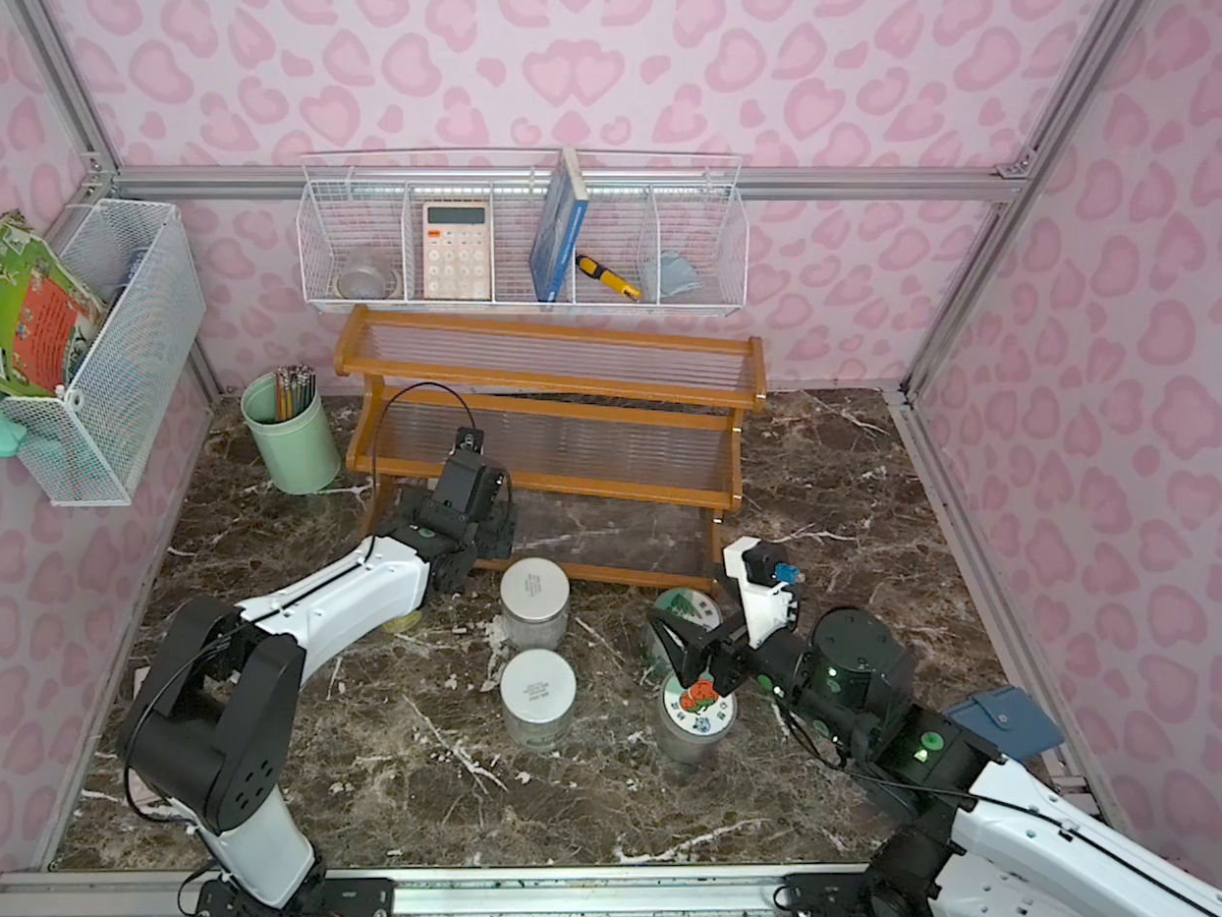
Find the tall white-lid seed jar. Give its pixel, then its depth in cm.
(535, 591), 88.1 cm
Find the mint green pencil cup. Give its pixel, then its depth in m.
(302, 456), 1.048 m
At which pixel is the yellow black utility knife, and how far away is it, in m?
(586, 263), 1.000 m
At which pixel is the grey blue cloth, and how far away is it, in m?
(677, 276), 1.025 m
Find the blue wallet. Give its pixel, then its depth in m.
(1004, 716), 0.857 m
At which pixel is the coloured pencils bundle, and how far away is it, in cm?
(295, 384), 100.9 cm
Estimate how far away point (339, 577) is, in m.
0.575
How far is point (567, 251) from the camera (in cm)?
90.0
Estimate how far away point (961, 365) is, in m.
1.165
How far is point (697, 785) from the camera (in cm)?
83.4
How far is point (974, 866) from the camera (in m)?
0.631
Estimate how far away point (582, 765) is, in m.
0.847
